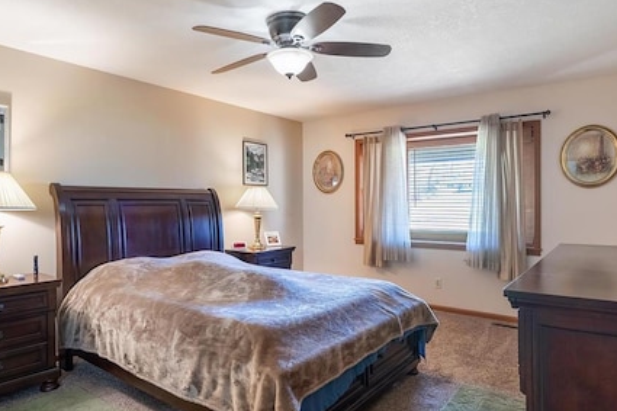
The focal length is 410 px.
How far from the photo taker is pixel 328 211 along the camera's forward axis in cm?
592

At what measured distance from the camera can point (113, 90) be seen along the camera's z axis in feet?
12.4

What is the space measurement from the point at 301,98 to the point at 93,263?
2825 millimetres

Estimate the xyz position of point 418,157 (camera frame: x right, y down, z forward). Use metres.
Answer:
(1.36, -0.59, 5.23)

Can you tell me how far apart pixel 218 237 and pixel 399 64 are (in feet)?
8.16

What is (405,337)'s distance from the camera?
2.89 metres

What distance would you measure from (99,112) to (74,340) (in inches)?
79.0

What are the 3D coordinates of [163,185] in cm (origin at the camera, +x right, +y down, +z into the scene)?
(-152, -21, 419)

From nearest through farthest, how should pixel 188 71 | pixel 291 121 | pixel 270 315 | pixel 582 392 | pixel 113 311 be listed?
pixel 582 392, pixel 270 315, pixel 113 311, pixel 188 71, pixel 291 121

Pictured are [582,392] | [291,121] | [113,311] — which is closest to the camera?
[582,392]

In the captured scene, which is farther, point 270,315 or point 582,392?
point 270,315

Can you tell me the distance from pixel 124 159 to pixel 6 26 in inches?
54.5

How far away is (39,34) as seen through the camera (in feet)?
9.51

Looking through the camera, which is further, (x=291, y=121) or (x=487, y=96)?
(x=291, y=121)

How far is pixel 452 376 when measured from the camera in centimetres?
308

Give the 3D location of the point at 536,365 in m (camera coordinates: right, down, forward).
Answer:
(0.60, 0.43, 1.11)

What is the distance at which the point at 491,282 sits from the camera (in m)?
4.66

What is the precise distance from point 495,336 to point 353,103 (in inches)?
118

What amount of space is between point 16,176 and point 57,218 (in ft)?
1.44

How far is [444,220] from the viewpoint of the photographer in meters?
5.05

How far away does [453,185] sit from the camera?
4.99 m

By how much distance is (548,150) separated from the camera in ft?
14.5

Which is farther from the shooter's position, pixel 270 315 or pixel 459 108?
pixel 459 108
